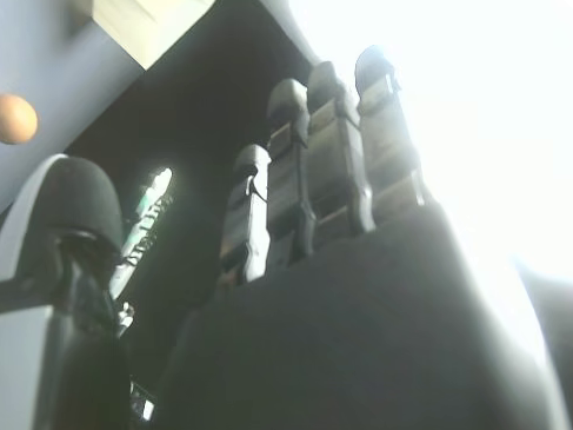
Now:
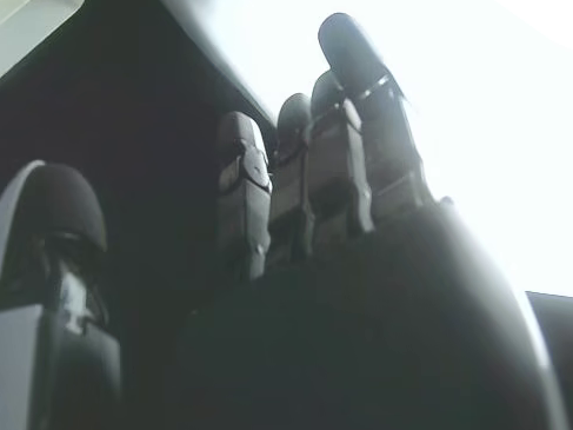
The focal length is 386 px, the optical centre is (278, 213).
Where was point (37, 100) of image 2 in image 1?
[155, 100]
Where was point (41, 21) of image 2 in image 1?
[182, 19]
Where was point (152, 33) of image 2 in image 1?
[254, 37]
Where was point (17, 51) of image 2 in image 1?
[164, 43]
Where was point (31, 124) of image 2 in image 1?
[149, 120]
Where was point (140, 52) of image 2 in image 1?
[243, 54]
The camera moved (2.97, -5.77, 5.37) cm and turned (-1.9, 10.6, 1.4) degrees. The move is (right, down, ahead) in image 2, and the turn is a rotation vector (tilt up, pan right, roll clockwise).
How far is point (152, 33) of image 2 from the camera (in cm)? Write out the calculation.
In image 1: (254, 37)
Lens distortion: small
Corrected for the turn = (254, 37) rotated by (1.9, -10.6, -1.4) degrees = (175, 17)
Parallax in x = 175 − 152 = 23 px
Pixels from centre = 175 − 278 = -103 px
Depth = (focal length × move right − pixels from centre × move ahead) ÷ parallax = (386 × 2.97 − (-103) × 5.37) ÷ 23 = (1146.42 − (-553.11)) ÷ 23 = 1699.53 ÷ 23 = 73.9 cm
